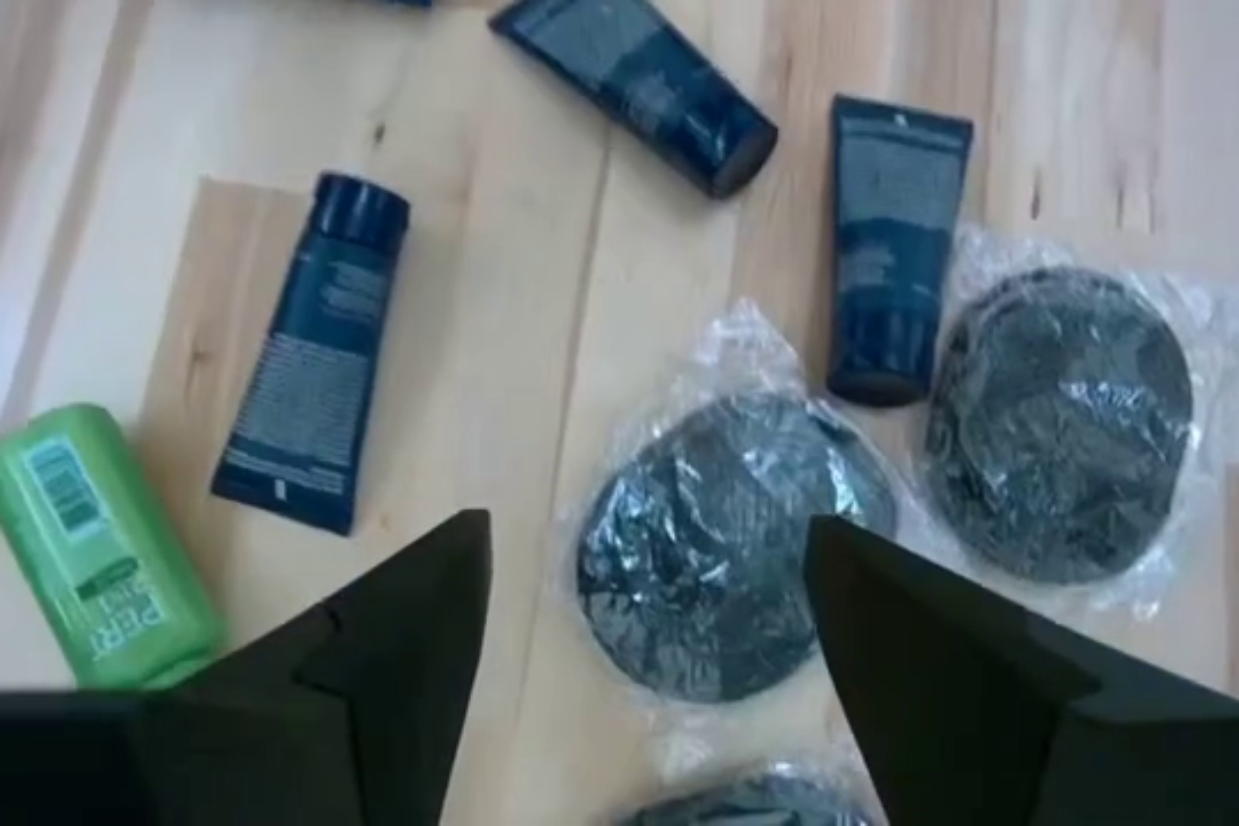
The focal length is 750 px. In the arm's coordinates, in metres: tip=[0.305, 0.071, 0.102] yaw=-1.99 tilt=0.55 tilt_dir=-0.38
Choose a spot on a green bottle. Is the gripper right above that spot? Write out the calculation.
Green bottle: pixel (136, 622)
Where the gripper would land: (624, 555)
Offset right in the picture ≈ -0.130 m
Offset up in the picture ≈ -0.020 m
Picture right, in the arm's axes = (cos(yaw), sin(yaw)) = (cos(-1.99), sin(-1.99)) = (-0.407, -0.913)
Picture up, in the arm's axes = (-sin(yaw), cos(yaw)) = (0.913, -0.407)
Move = offset right * picture right + offset up * picture up = -0.130 * (-0.407, -0.913) + (-0.020) * (0.913, -0.407) = (0.035, 0.127) m
New position = tip + move = (0.305, 0.071) + (0.035, 0.127) = (0.340, 0.198) m
Length of the move = sqrt(0.035^2 + 0.127^2) = 0.132 m
Lined up (within 0.02 m)? 0.132 >= 0.02, so no
